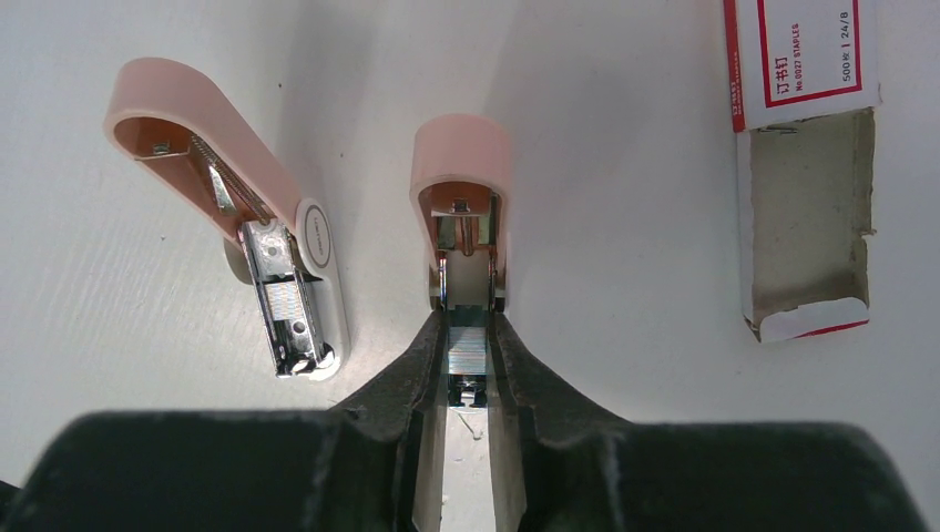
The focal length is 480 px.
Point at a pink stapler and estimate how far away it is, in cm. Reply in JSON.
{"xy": [177, 128], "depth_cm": 10.5}
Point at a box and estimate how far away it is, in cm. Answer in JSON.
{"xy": [800, 41], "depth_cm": 13.7}
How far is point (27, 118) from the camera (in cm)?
16.6
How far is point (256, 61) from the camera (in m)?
0.16
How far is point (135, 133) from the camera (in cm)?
10.3
